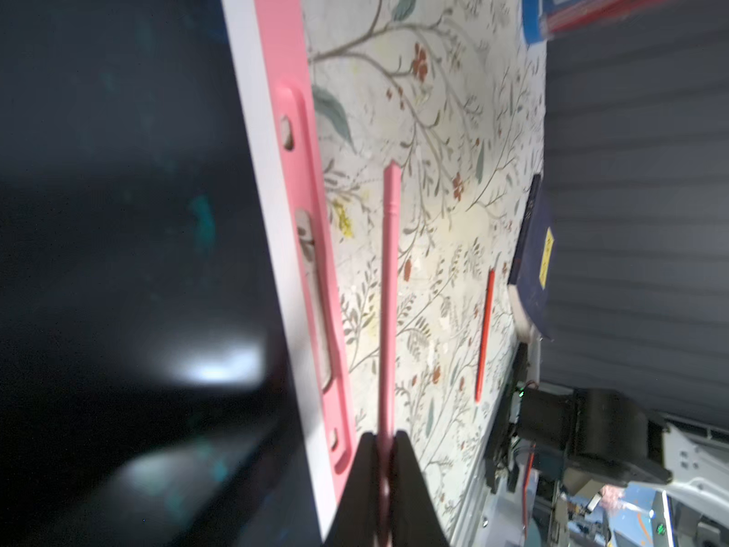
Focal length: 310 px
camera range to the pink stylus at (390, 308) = 3.0 inches
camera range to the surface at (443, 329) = 7.8 inches
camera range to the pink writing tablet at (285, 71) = 3.3 inches
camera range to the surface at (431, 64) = 6.1 inches
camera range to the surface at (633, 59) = 16.2 inches
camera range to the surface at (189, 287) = 2.7 inches
